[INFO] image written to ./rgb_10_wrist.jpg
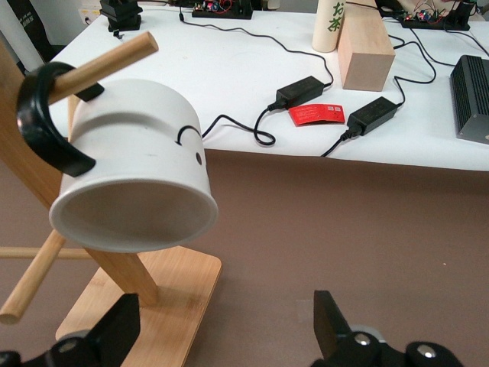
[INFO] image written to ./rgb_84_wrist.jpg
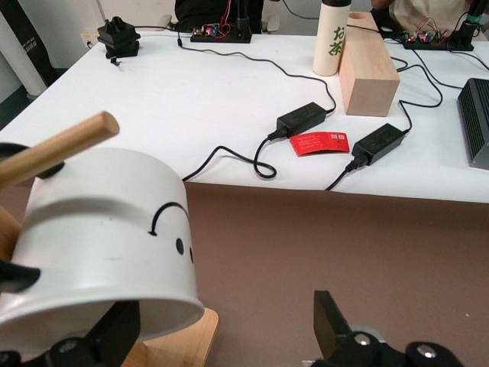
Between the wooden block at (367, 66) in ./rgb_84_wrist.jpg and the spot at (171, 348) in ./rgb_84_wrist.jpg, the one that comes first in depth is the spot at (171, 348) in ./rgb_84_wrist.jpg.
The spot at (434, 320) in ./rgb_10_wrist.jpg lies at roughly 0.373 metres from the camera.
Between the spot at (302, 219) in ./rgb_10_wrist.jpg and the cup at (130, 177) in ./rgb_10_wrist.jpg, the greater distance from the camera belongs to the spot at (302, 219) in ./rgb_10_wrist.jpg.
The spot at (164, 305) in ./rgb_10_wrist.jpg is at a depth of 0.374 metres.
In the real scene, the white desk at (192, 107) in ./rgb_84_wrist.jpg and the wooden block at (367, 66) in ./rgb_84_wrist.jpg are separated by 0.411 metres, point to point.
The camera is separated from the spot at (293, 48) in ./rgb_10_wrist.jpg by 0.839 metres.
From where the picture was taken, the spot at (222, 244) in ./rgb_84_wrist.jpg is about 0.454 metres away.
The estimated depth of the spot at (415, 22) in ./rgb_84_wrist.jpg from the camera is 1.095 metres.
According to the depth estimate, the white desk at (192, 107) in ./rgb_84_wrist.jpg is 0.715 metres from the camera.
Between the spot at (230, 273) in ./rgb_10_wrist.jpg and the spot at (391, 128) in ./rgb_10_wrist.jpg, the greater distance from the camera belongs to the spot at (391, 128) in ./rgb_10_wrist.jpg.
